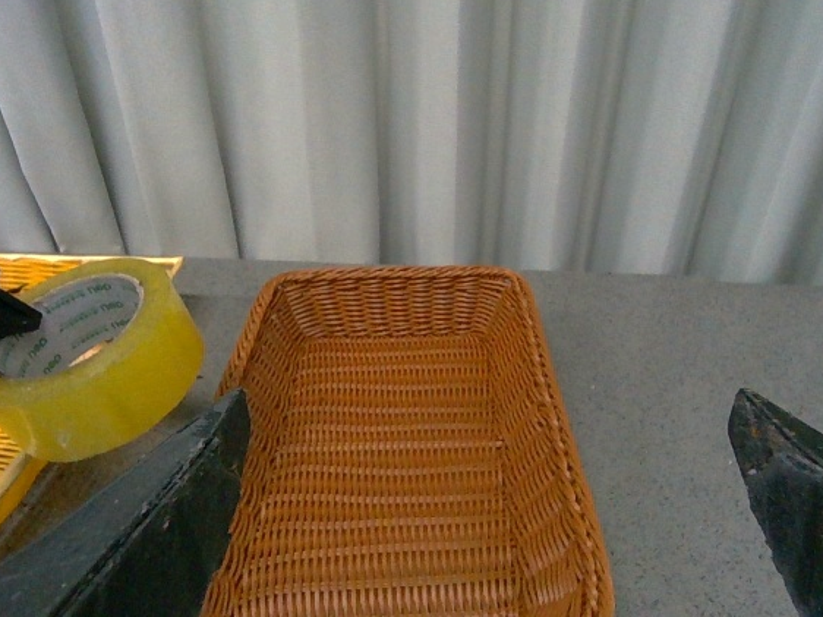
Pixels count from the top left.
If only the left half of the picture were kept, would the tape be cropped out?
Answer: no
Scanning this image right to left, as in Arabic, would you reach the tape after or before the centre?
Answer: after
